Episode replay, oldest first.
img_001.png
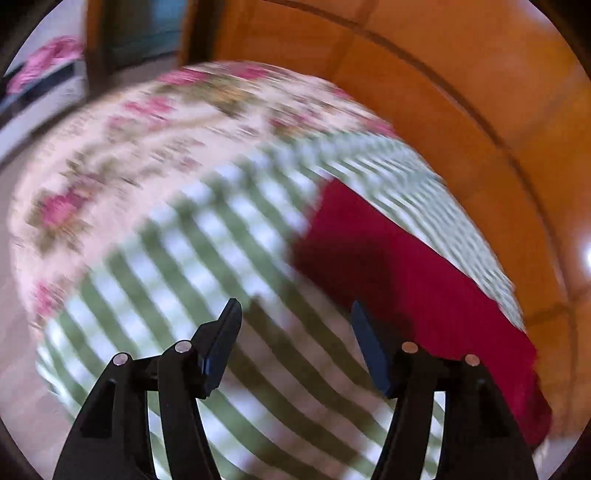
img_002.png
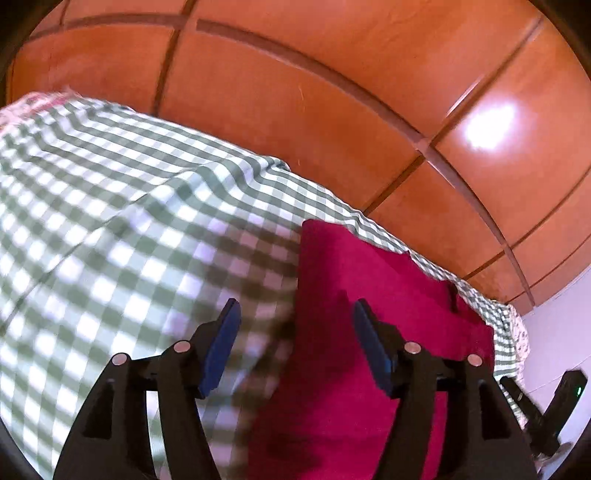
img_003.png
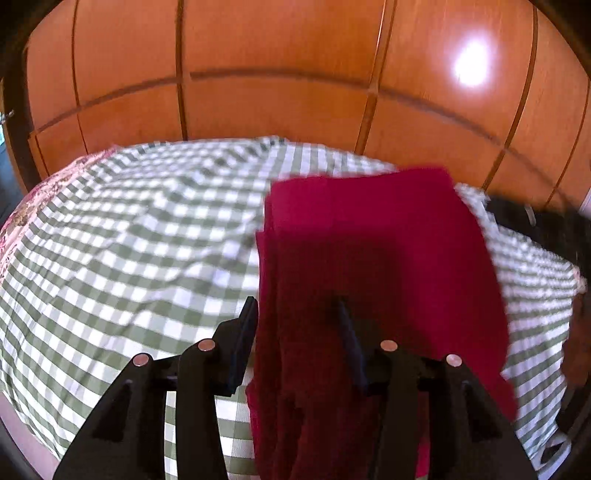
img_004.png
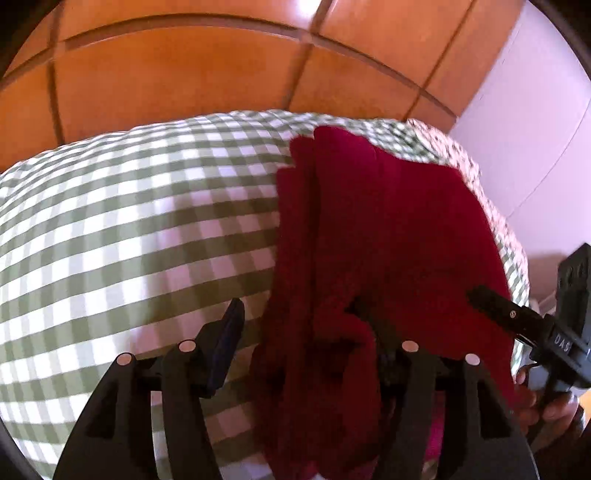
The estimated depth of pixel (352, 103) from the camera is 0.407 meters.
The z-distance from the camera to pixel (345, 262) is 0.121 meters.
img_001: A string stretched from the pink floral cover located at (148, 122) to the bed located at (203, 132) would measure 0.063 meters.
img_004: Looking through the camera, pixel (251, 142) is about 0.218 meters away.
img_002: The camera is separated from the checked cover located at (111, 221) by 0.122 meters.
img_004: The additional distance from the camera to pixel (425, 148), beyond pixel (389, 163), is 0.279 meters.
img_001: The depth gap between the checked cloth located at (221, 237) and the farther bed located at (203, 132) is 0.034 meters.
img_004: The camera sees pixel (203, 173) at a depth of 0.173 meters.
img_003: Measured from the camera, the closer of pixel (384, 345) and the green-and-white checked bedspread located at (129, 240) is pixel (384, 345).
